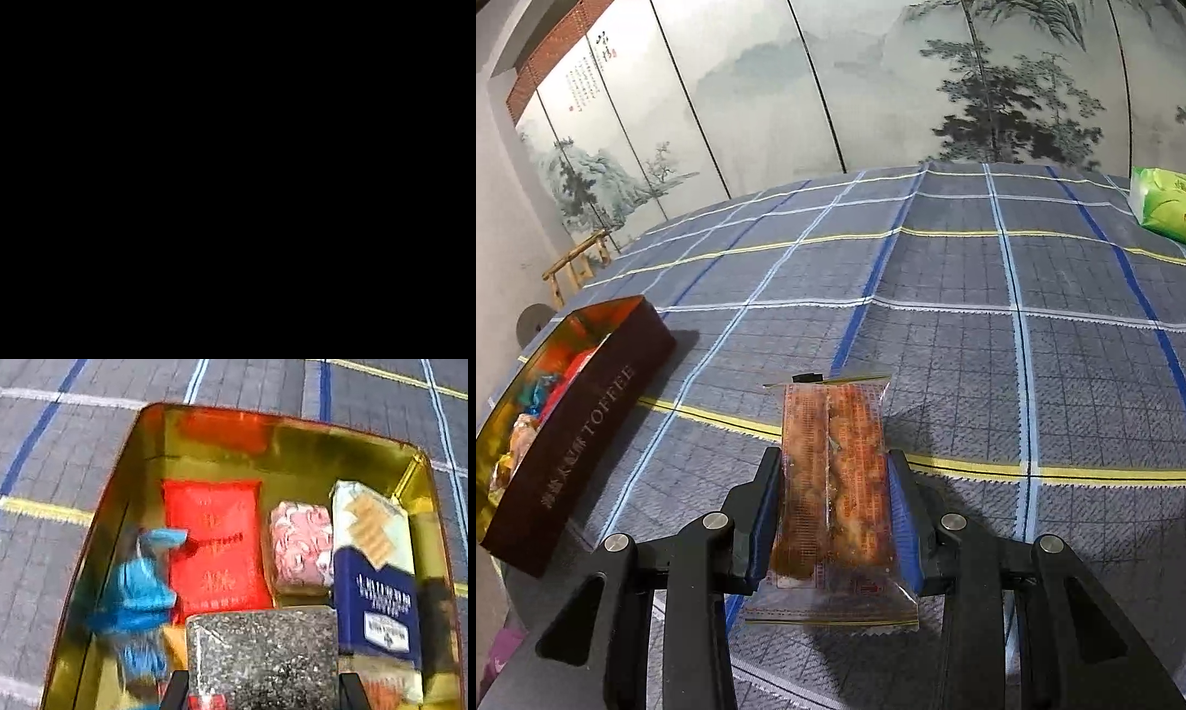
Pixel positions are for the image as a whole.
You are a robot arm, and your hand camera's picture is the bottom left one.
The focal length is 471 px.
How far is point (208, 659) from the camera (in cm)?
10.4
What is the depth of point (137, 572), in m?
0.226
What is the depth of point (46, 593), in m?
0.241
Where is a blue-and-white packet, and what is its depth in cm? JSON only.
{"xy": [374, 598], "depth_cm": 23.6}
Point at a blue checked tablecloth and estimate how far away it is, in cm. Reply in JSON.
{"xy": [42, 430], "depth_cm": 30.4}
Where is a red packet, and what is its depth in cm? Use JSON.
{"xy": [217, 544], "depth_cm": 25.5}
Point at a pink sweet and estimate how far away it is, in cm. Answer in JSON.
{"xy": [299, 544], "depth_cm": 25.0}
